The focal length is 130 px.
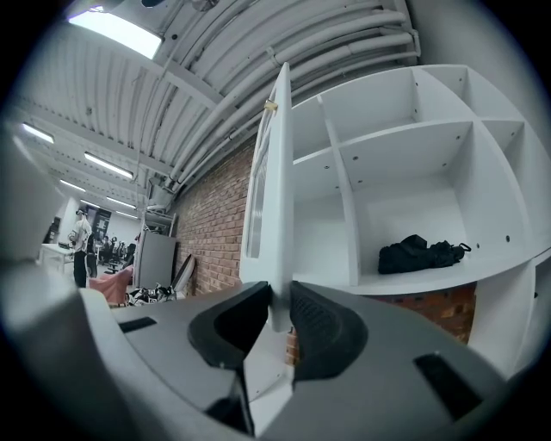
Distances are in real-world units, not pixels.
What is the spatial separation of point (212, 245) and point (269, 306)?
1.199 m

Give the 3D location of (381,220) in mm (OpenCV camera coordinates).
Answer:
(347, 11, 371)

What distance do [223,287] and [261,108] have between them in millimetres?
1558

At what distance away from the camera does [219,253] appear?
1.019m

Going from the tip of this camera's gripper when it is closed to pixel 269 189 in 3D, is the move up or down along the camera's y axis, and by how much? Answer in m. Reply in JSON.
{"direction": "up", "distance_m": 0.083}

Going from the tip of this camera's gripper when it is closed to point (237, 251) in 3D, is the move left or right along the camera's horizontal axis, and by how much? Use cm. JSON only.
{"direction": "left", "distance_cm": 28.2}

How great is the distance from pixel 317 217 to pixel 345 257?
0.188 metres

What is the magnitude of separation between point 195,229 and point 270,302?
69.31 inches

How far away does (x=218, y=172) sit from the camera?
154.0 cm

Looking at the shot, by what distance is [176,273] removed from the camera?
162.1cm

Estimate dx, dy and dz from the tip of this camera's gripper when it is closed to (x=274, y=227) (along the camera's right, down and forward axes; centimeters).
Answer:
(0.3, -4.4, 1.4)

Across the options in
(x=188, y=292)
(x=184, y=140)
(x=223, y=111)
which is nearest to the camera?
(x=223, y=111)

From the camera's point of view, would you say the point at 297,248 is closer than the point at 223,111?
Yes

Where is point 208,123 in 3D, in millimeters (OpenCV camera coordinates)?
(-699, -948, 1057)

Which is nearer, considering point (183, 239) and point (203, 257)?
point (203, 257)

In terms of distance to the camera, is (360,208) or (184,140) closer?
(360,208)

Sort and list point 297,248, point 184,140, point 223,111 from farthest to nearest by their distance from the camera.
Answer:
point 184,140
point 223,111
point 297,248

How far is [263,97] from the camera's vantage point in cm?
85.6

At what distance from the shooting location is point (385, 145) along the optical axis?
9.66 inches

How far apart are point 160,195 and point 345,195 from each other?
4.141 meters

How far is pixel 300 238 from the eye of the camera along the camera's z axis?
536 mm

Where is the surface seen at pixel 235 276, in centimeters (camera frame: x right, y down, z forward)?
(-29.4, 40.8, 83.1)

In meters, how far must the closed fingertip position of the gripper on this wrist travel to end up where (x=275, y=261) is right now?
0.016

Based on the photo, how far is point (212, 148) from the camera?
1445mm

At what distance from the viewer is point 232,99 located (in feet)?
2.790

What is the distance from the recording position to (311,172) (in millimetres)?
390

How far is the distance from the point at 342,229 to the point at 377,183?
213mm
